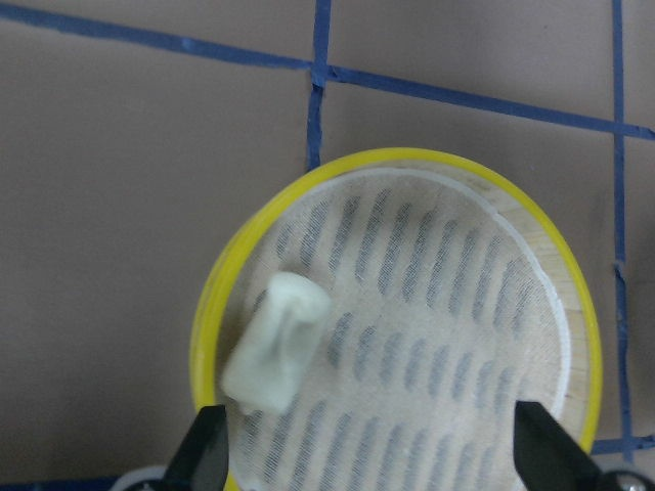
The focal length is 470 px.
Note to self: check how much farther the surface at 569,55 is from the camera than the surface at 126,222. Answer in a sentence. Along the optical axis, the surface at 569,55 is offset behind the surface at 126,222 by 9.7 cm.
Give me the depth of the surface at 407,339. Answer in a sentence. The surface at 407,339 lies at roughly 27.9 cm from the camera.
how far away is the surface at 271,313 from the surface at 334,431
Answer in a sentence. The surface at 271,313 lies at a distance from the surface at 334,431 of about 7.7 cm.
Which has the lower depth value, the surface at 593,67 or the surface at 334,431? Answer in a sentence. The surface at 593,67 and the surface at 334,431 differ in depth, and the closer of them is the surface at 334,431.
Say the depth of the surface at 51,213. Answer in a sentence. Seen from the camera, the surface at 51,213 lies at a depth of 24.7 cm.
